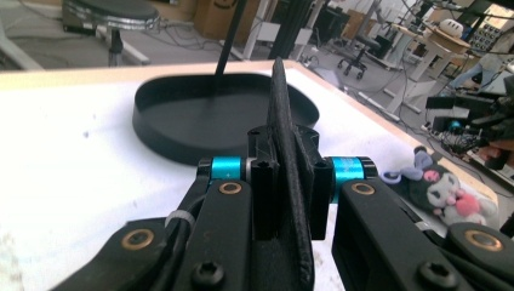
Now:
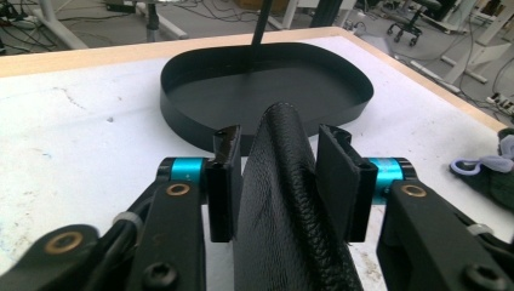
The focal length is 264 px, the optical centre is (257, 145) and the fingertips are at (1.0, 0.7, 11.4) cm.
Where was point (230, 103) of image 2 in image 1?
[198, 123]
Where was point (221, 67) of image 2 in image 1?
[188, 91]
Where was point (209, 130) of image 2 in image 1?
[180, 145]
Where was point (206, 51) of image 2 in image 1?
[176, 79]
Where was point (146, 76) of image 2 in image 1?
[117, 98]
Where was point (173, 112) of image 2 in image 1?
[148, 129]
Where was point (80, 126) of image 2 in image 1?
[57, 139]
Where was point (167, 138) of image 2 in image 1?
[141, 152]
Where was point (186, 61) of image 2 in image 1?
[157, 86]
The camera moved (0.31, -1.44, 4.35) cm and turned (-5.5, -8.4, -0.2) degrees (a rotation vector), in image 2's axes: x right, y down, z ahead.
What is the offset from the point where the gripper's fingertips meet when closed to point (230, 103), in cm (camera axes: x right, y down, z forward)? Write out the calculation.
In image 1: (198, 123)
Lens distortion: small
With the camera's turn undone = (198, 123) rotated by (5.5, 8.4, 0.2) degrees = (237, 98)
Parallax in x = 237 - 230 = 7 px, too small to triangulate
Depth by eye ~ 30.9 cm
Right of the camera = (x - centre x) * depth / focal length = (230 - 257) * 30.9 / 264 = -3.2 cm
Down from the camera = (y - centre y) * depth / focal length = (103 - 145) * 30.9 / 264 = -4.9 cm
Offset = (right, down, depth) - fingertips = (-3.2, -4.9, 30.9) - (1.0, 0.7, 11.4) = (-4.2, -5.6, 19.5) cm
Between the fingers? no
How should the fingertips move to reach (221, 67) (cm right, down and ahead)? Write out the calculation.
In image 1: (188, 91)
Lens distortion: small
With the camera's turn undone = (188, 91) rotated by (5.5, 8.4, 0.2) degrees = (227, 66)
Parallax in x = 227 - 221 = 6 px, too small to triangulate
Depth by eye ~ 34.8 cm
Right of the camera = (x - centre x) * depth / focal length = (221 - 257) * 34.8 / 264 = -4.7 cm
Down from the camera = (y - centre y) * depth / focal length = (67 - 145) * 34.8 / 264 = -10.3 cm
Offset = (right, down, depth) - fingertips = (-4.7, -10.3, 34.8) - (1.0, 0.7, 11.4) = (-5.7, -11.0, 23.4) cm
Between the fingers? no
